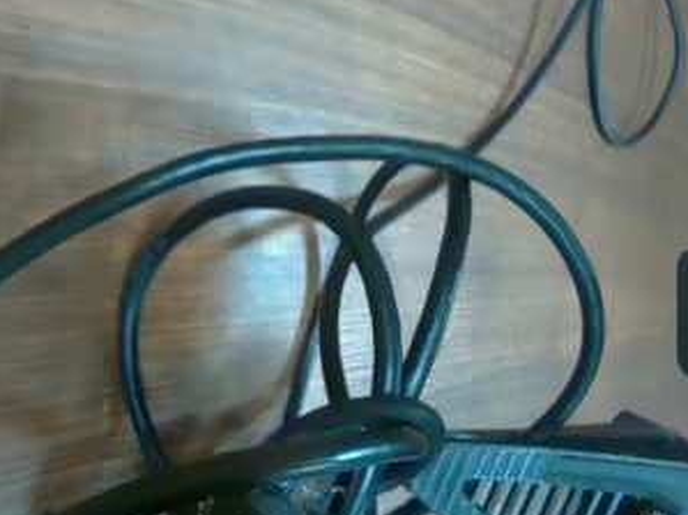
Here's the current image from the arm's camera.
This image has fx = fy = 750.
For this image, determine the depth of the spot at (677, 497).
=> About 0.196 metres from the camera.
does the spot at (19, 191) sit closer to the lens than the spot at (643, 93) does
=> yep
What depth would a depth sensor at the camera report for the spot at (219, 240)?
=> The camera is 0.227 metres from the spot at (219, 240).
What is the distance between the camera and the spot at (666, 444)?
=> The camera is 0.216 metres from the spot at (666, 444).
Find the depth of the spot at (74, 40).
=> It's about 0.178 metres away.
